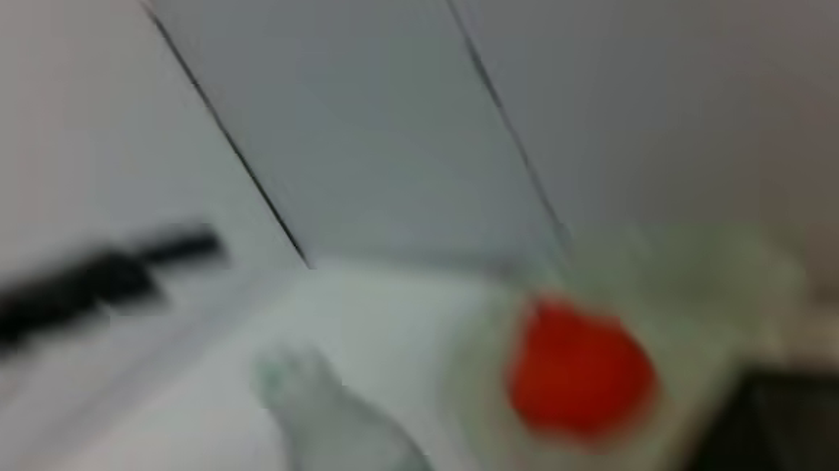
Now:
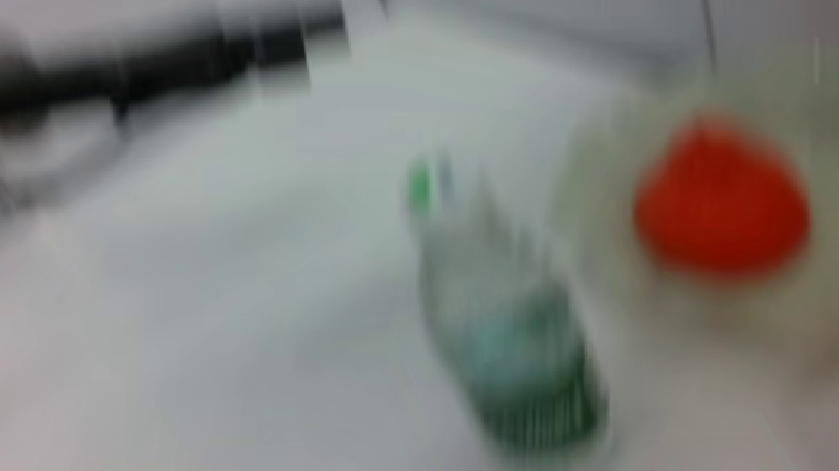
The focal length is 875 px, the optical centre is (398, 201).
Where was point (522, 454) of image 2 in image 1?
out of view
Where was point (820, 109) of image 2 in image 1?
[654, 280]
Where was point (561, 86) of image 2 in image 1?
[454, 303]
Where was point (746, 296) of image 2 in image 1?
[611, 449]
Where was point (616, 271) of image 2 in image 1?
[495, 447]
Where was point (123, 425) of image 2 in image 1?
out of view
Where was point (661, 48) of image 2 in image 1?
[530, 256]
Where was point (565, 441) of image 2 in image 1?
out of view
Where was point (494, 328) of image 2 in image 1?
out of view
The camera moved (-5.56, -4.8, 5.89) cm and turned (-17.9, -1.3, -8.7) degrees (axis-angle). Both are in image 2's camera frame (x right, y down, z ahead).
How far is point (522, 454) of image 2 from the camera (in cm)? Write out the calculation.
Same point in image 1: out of view, so can't triangulate
Depth ≈ 36.2 cm
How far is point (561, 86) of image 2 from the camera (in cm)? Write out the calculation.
Same point in image 1: (454, 303)
Lens distortion: small
With the camera's turn undone = (454, 303) rotated by (17.9, 1.3, 8.7) degrees = (480, 37)
Parallax in x = 480 - 561 = -81 px
Pixels from centre = 480 - 398 = 82 px
Depth = (focal length · move right - pixels from centre · move ahead) / parallax = (875 · (-5.56) - 82 · 5.89) / (-81) = (-4865 - 482.98) / (-81) = -5347.98 / (-81) = 66.0 cm
